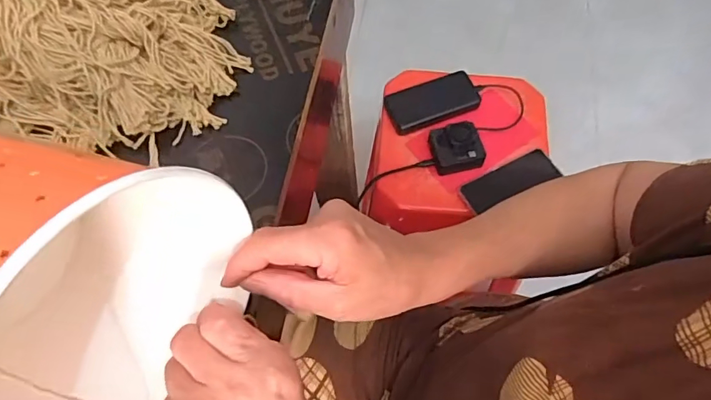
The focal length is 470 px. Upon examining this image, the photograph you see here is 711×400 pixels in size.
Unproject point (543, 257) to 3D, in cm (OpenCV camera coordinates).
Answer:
(14.3, 4.3, 34.3)

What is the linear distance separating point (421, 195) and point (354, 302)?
0.494 m

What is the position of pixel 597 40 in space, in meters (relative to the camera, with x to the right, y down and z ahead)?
(1.057, -0.692, 2.012)

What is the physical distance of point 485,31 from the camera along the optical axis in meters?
1.893

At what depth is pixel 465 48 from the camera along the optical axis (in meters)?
1.884

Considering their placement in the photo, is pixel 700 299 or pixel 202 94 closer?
pixel 700 299

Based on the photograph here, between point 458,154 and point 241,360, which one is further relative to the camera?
point 458,154

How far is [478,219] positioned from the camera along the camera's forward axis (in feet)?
1.159

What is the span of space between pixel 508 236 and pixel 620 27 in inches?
84.16

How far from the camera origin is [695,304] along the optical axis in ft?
0.724

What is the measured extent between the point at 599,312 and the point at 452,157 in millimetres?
512

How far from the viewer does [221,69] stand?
0.407 metres

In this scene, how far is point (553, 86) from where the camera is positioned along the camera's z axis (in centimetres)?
202.6

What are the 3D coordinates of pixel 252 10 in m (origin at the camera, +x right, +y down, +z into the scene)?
(-0.094, -0.173, 0.451)

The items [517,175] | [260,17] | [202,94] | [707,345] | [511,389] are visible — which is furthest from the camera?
[517,175]

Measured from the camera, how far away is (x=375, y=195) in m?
0.784

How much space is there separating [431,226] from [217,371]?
0.548m

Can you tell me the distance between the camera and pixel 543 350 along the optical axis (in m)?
0.277

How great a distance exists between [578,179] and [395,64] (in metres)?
1.511

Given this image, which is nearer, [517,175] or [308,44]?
[308,44]

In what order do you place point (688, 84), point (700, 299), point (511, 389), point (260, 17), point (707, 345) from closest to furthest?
1. point (707, 345)
2. point (700, 299)
3. point (511, 389)
4. point (260, 17)
5. point (688, 84)

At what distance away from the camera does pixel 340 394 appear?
0.543 m

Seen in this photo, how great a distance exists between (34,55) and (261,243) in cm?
24.1
